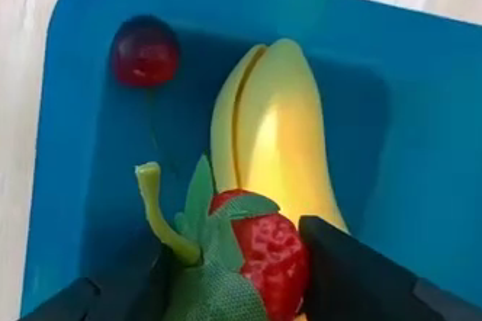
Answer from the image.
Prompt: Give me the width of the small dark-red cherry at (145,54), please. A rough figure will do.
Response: Something like 2 cm.

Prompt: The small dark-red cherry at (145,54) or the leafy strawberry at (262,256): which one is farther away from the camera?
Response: the small dark-red cherry

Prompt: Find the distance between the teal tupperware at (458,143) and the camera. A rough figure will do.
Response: I'd say 14 cm.

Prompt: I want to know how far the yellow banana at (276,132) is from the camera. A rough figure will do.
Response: I'd say 14 cm.

